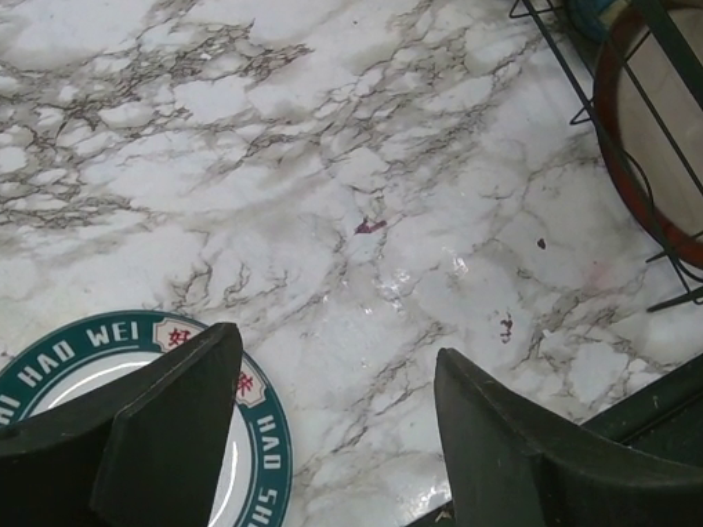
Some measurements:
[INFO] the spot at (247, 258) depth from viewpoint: 404 millimetres
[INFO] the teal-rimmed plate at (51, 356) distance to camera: 340 millimetres
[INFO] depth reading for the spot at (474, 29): 518 millimetres
